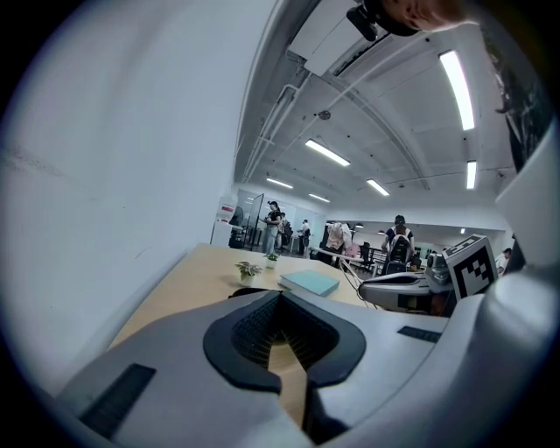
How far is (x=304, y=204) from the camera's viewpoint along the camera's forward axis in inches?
209.08

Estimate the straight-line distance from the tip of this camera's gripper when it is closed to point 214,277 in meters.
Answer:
0.40

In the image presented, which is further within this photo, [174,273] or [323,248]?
[323,248]

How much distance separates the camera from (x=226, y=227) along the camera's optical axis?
2183 mm

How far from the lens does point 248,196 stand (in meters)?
5.10

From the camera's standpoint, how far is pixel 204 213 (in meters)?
1.10

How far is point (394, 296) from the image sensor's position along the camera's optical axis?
4.98 inches

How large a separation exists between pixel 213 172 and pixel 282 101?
1616 millimetres

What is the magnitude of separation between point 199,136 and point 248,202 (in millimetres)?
4700

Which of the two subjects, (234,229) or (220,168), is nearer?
(220,168)

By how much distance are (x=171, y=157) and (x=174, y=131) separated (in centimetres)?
8.2

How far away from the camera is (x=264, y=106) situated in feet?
7.47

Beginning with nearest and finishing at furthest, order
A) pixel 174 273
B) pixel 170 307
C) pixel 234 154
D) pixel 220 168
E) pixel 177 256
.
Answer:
pixel 170 307 < pixel 174 273 < pixel 177 256 < pixel 220 168 < pixel 234 154

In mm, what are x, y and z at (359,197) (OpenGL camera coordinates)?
(3443, 1175, -5178)

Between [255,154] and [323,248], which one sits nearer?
[323,248]

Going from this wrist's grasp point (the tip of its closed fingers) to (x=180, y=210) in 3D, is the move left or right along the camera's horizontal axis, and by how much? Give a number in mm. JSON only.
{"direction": "left", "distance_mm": 468}

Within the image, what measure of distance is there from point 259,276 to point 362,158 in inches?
187.66

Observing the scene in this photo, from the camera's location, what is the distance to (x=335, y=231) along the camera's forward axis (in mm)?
2354

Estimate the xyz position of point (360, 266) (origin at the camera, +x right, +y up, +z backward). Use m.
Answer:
(3.306, -1.729, -4.765)

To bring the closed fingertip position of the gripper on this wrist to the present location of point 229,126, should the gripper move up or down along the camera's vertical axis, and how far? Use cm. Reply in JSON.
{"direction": "up", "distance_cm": 101.0}

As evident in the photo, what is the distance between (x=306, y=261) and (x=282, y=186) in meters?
4.59

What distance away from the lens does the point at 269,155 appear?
14.867ft

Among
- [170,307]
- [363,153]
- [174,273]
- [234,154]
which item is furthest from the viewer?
[363,153]

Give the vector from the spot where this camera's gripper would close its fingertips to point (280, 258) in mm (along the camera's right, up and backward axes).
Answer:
(-5, -198, -833)

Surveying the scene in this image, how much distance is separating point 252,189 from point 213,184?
404.5 centimetres

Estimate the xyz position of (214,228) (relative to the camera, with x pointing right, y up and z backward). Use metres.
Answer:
(-1.088, -0.077, -2.069)

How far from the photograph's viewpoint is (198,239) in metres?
1.02
